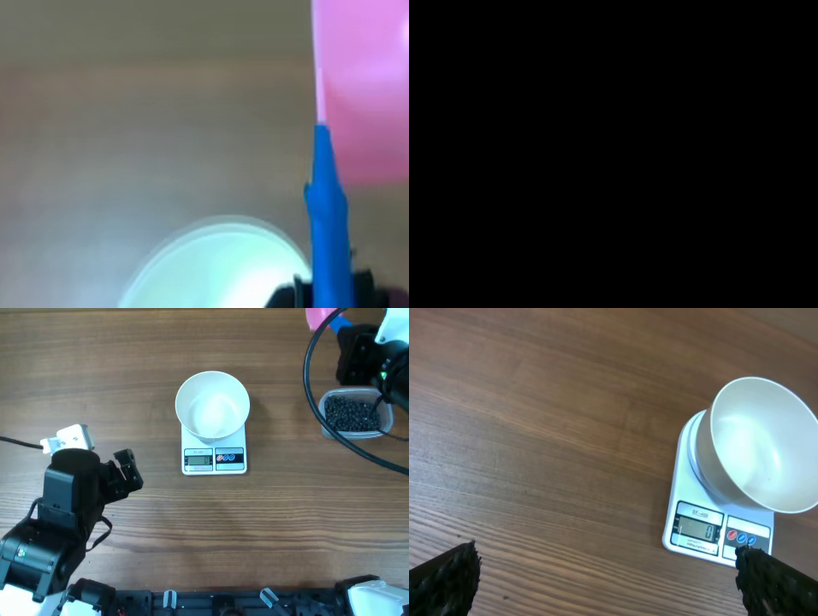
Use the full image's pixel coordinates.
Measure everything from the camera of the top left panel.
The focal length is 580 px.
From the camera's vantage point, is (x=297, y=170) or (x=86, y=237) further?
(x=86, y=237)

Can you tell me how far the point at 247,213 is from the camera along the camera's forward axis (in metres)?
0.615

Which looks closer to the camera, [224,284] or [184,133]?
[224,284]

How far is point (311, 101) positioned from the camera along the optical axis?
64.9 cm

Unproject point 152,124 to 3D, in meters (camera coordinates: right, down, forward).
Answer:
(-0.058, -0.037, 0.730)

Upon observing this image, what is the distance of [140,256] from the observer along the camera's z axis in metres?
0.646

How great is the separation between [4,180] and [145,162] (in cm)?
18.8

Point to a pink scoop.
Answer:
[386,51]

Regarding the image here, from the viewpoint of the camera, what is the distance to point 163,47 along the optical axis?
75.2 centimetres

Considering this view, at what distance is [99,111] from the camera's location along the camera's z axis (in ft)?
2.549

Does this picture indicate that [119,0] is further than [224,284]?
Yes

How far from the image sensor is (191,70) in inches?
29.47

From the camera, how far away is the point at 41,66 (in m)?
0.866

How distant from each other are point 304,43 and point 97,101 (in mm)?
281

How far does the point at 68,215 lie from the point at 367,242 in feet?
1.134

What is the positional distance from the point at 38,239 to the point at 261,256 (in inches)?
12.18

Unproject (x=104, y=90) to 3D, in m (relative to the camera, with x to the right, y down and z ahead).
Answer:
(-0.123, -0.084, 0.794)

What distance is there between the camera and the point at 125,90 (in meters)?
0.779
